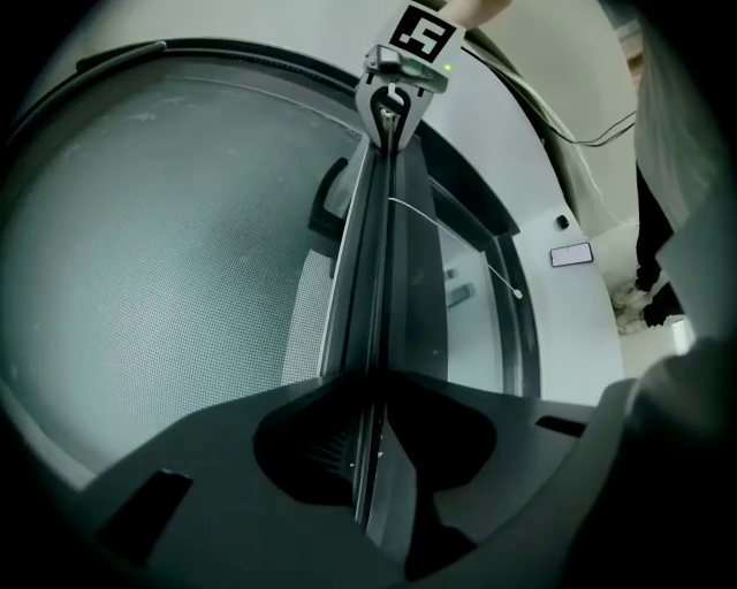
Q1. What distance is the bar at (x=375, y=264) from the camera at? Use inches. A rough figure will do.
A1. Close to 5 in.

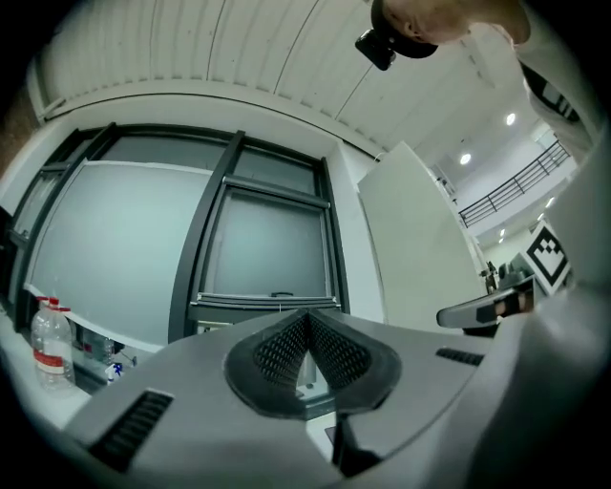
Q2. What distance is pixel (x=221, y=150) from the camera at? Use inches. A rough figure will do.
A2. Close to 44 in.

